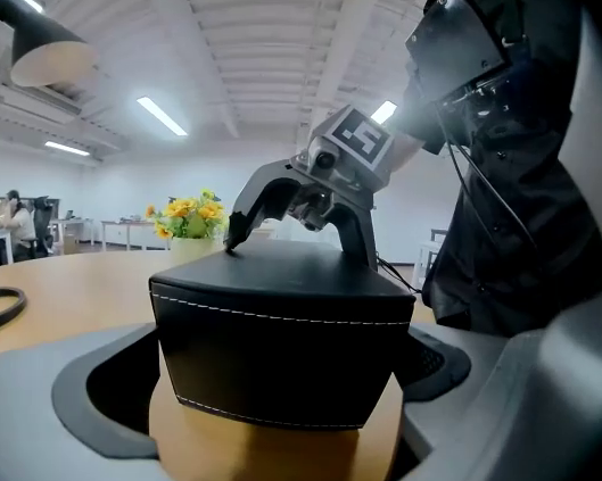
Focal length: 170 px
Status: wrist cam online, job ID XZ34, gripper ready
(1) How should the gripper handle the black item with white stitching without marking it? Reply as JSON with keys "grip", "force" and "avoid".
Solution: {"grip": "close evenly on two opposite sides", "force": "light to moderate", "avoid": "scraping the surface or snagging the stitching"}
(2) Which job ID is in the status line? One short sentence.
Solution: The job ID is XZ34.
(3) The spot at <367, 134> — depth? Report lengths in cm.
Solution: 15.6cm
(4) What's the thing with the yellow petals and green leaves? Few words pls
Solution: a bunch of yellow flowers
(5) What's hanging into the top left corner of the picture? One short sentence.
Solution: It looks like a lamp with a dark shade.
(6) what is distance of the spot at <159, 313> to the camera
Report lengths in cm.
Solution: 6.9cm
